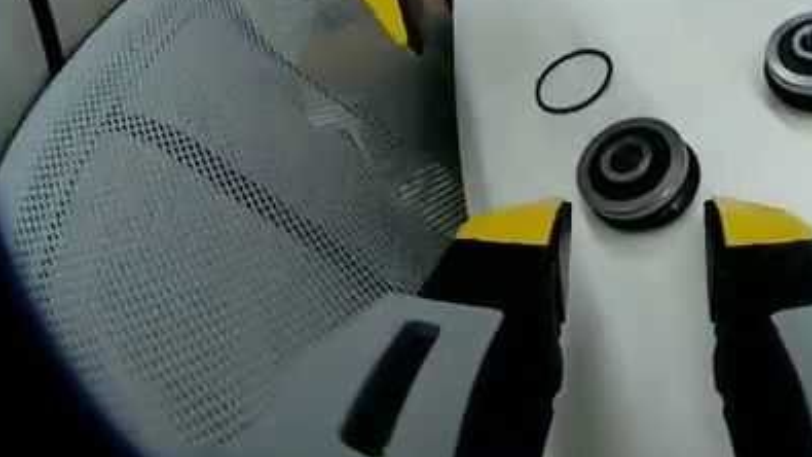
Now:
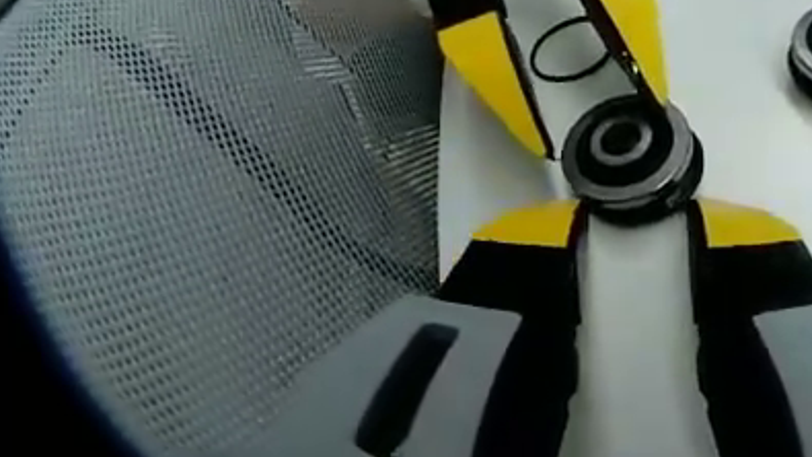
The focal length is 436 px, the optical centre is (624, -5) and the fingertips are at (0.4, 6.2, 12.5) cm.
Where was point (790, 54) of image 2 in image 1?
[765, 67]
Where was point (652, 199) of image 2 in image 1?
[656, 209]
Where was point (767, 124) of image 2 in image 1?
[750, 129]
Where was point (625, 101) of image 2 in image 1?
[629, 125]
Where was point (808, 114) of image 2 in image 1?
[785, 116]
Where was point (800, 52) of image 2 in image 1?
[773, 65]
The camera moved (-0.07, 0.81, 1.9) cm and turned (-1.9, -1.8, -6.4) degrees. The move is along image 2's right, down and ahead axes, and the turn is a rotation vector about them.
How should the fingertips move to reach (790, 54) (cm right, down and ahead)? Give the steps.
Same point in image 1: (765, 67)
Lens distortion: too large to triangulate
Depth ≈ 14.4 cm
Right of the camera ≈ 5.8 cm
Down from the camera ≈ 2.1 cm
From the fingertips = (right, down, depth) - fingertips = (5.8, 2.1, 14.4) - (0.4, 6.2, 12.5) = (5.4, -4.1, 1.9) cm
Would the fingertips close on that exact spot? no
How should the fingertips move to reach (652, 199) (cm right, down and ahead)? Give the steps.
Same point in image 1: (656, 209)
Lens distortion: too large to triangulate
Depth ≈ 11.2 cm
Right of the camera ≈ 0.8 cm
Down from the camera ≈ 5.7 cm
From the fingertips = (right, down, depth) - fingertips = (0.8, 5.7, 11.2) - (0.4, 6.2, 12.5) = (0.4, -0.5, -1.3) cm
Would the fingertips close on that exact spot? yes
